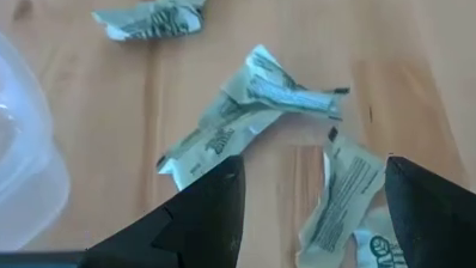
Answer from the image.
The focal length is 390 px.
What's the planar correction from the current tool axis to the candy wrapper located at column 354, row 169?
22 mm to the right, 30 mm down
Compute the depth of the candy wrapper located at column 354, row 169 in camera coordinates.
Approximately 172 mm
